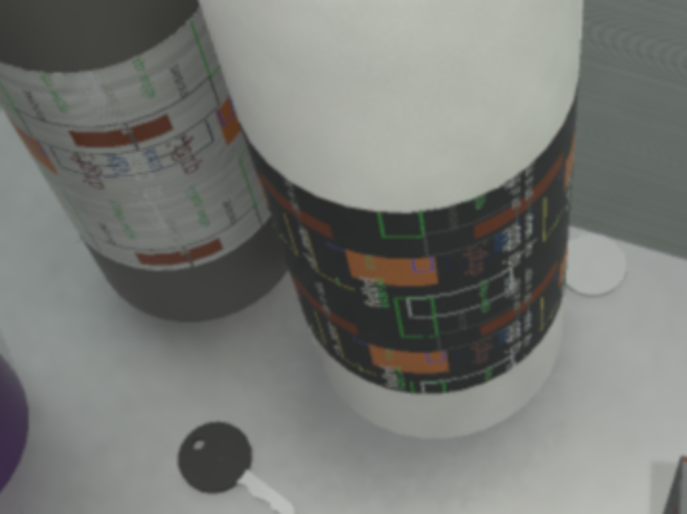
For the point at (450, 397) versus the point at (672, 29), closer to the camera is the point at (450, 397).
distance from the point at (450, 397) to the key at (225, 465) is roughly 8.4 cm
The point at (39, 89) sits 37.0 cm from the camera.
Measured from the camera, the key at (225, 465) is 46.3 cm away.
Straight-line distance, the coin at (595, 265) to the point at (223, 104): 15.6 cm.
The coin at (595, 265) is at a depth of 48.2 cm.
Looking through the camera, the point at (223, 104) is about 40.1 cm away.
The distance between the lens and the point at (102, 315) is 49.8 cm.
